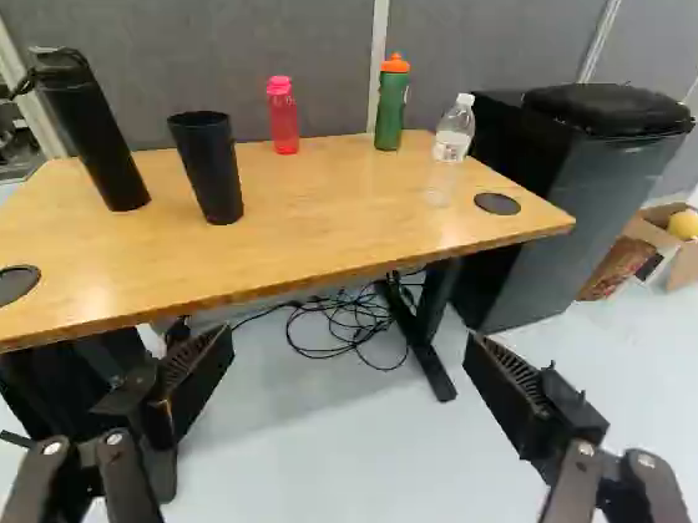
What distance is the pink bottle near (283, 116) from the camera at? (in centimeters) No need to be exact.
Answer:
70 cm.
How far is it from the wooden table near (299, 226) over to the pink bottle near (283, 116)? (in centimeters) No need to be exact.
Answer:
33 cm.
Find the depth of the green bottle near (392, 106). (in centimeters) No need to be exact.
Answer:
75 cm.
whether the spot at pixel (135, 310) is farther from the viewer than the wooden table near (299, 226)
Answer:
Nope.
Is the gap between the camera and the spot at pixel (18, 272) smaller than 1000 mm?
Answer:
Yep.
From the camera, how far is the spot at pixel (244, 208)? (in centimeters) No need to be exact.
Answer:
58 cm.
